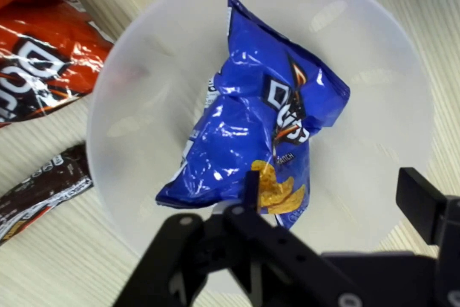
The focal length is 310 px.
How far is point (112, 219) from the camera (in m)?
0.182
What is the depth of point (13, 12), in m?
0.167
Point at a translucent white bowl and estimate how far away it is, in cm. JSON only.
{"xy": [380, 127], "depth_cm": 24.2}
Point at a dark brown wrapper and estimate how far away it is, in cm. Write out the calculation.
Pixel: (43, 188)
Endpoints: (29, 177), (50, 209)
Size in pixels = √((50 - 29)² + (209 - 177)²) = 38 px
Real size ≈ 3.0 cm
Depth = focal length × real size / size in pixels = 310 × 3.0 / 38 = 24.5 cm
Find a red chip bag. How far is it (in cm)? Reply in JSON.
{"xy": [43, 55], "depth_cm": 17.7}
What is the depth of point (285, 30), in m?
0.241
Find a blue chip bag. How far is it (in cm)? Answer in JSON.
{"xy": [252, 110], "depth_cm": 16.8}
